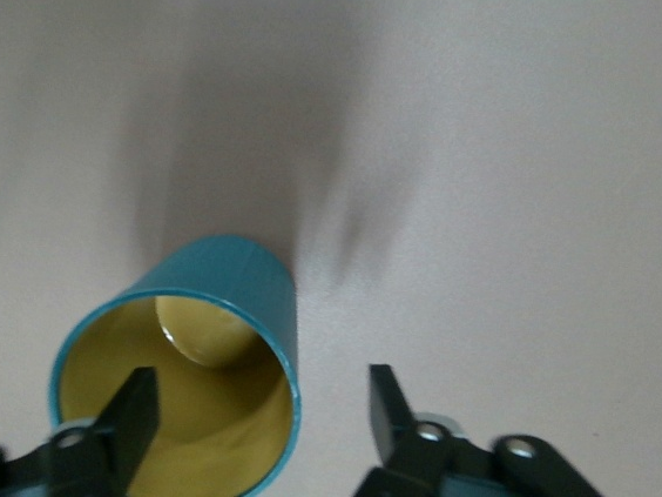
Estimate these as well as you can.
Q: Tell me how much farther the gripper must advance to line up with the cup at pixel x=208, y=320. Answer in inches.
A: Around 2.3 in to go.
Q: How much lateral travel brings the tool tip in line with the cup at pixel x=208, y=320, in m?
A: Just about 0.030 m left.
